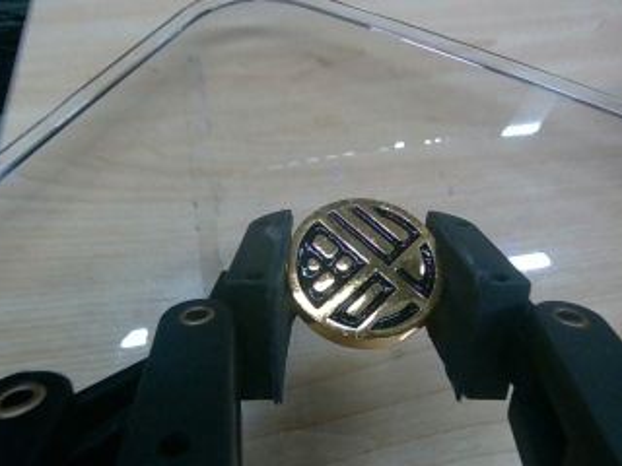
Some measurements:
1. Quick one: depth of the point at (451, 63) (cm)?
21.0 centimeters
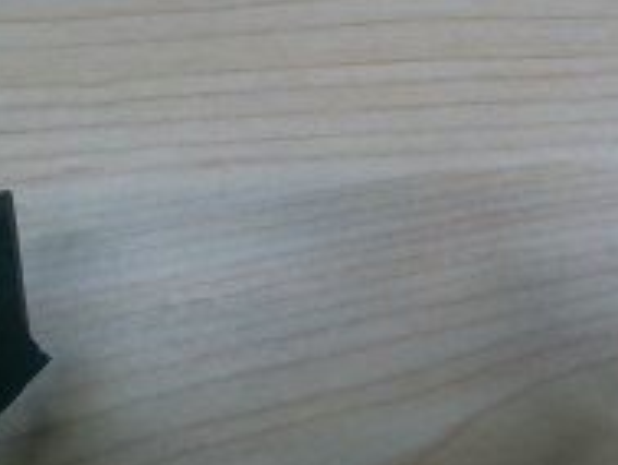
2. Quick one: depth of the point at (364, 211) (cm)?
12.0 centimeters
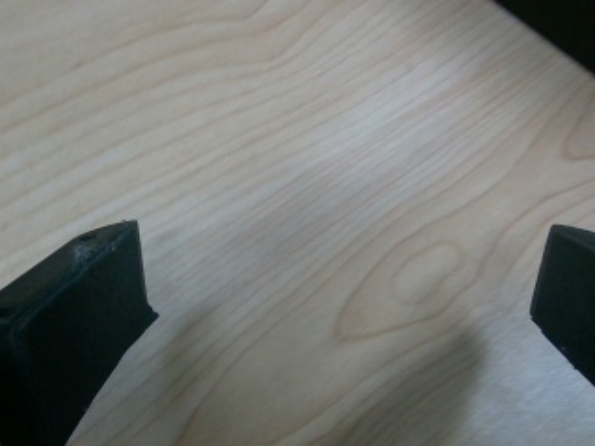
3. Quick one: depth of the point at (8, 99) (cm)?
14.2 centimeters
